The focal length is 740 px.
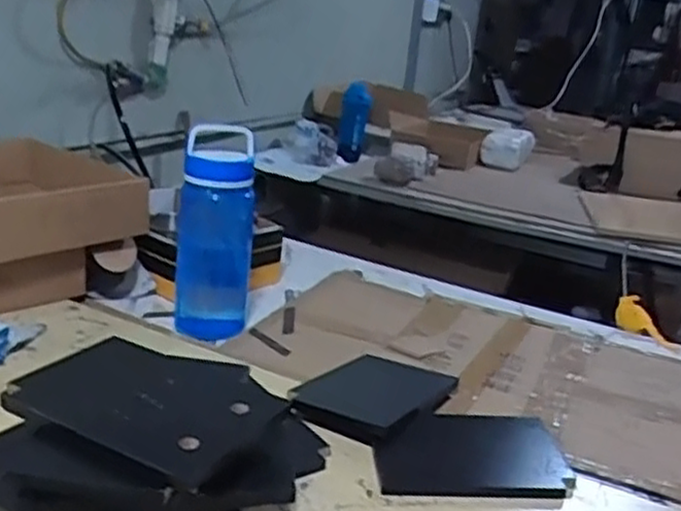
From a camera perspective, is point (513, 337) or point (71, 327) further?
point (513, 337)

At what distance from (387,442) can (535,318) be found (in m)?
0.52

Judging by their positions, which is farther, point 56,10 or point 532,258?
point 532,258

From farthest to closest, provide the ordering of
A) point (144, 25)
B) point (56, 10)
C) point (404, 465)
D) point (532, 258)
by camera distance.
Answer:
point (532, 258)
point (144, 25)
point (56, 10)
point (404, 465)

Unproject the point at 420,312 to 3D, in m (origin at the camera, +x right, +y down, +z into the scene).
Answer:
(0.125, 0.089, 1.153)

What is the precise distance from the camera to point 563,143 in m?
2.22

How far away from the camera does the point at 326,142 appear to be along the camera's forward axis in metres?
1.98

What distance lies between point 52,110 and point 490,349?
1001mm

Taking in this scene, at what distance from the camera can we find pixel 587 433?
2.861ft

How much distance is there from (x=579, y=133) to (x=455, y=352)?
51.99 inches

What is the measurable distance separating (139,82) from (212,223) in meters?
0.69

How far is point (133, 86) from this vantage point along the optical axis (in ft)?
5.16

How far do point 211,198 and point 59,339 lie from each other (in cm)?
26.5

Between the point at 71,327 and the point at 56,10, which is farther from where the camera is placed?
the point at 56,10

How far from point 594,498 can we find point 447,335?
0.39 metres

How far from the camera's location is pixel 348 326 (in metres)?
1.10

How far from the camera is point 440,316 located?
1156 mm

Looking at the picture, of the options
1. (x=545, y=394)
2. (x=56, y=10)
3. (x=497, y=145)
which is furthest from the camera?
(x=497, y=145)

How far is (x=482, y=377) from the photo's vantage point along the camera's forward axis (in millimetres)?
988

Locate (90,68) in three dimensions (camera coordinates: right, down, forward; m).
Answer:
(-0.491, -0.367, 1.465)

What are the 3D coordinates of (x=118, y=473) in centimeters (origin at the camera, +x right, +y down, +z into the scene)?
(-16.6, 16.3, 55.9)

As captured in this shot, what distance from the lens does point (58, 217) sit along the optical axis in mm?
1002

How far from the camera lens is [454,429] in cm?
81.1
